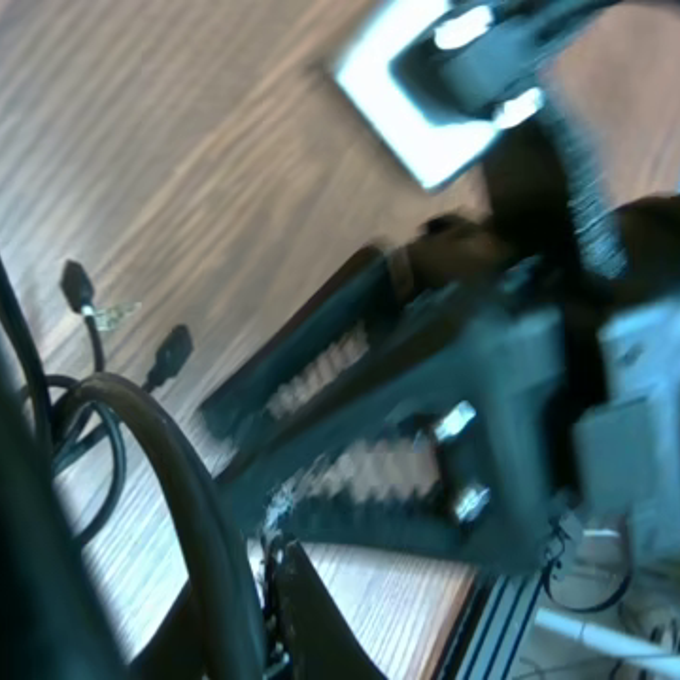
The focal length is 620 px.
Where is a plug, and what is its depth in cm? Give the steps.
Position in the image: (76, 282)
Opposite edges: (77, 263), (77, 312)
Span in the image = 312 − 263 = 49 px
Actual span ≈ 2.6 cm
Distance from the camera = focal length × actual span ÷ span in the image = 620 × 2.6 ÷ 49 = 32.9 cm
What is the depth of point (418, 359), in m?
0.128
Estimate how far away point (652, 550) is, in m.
0.130
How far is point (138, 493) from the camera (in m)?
0.335
